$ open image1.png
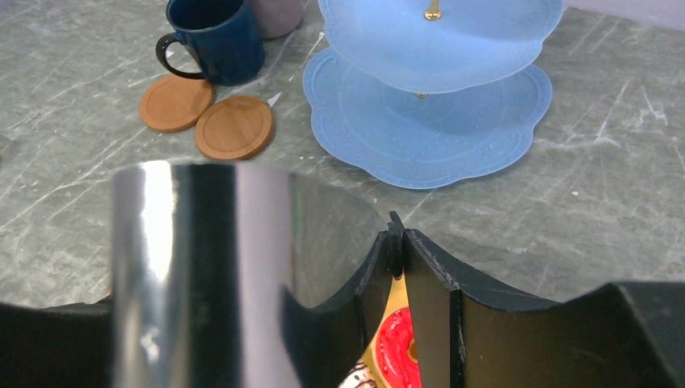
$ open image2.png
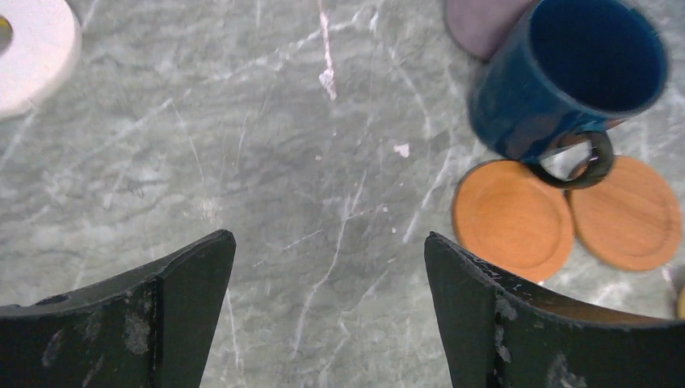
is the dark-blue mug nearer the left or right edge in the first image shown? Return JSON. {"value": "left"}
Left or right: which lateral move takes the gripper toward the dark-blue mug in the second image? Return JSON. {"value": "right"}
